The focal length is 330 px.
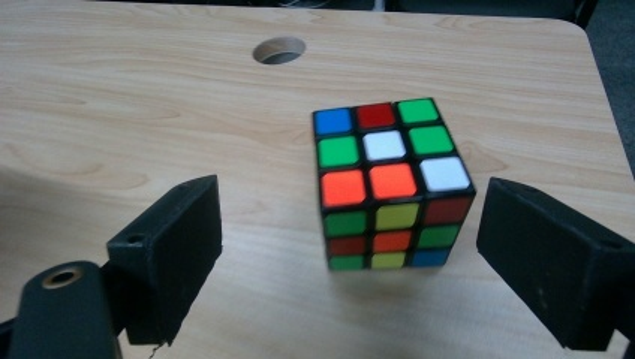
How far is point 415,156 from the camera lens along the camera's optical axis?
0.128 meters

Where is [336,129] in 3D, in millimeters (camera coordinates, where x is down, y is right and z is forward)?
(-22, 8, 141)

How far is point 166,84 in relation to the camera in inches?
11.16

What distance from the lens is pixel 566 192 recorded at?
17.2cm

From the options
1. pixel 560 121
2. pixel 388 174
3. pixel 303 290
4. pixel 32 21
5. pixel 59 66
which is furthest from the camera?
pixel 32 21

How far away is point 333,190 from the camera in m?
0.121

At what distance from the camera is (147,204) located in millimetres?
198

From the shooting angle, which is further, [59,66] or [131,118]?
[59,66]

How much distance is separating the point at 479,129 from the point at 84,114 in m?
0.304

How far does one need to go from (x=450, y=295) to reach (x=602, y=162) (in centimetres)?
12.4

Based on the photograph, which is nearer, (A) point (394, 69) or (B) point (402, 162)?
(B) point (402, 162)

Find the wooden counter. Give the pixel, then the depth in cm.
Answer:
(150,112), 25.9 cm

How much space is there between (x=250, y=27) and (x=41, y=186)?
9.14 inches

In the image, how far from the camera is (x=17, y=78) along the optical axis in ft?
1.046

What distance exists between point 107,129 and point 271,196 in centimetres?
15.7

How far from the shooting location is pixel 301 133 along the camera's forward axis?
0.734 ft

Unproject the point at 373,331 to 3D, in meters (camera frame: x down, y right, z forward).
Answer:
(0.066, 0.024, 0.139)

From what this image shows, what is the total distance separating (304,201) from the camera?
0.614 feet
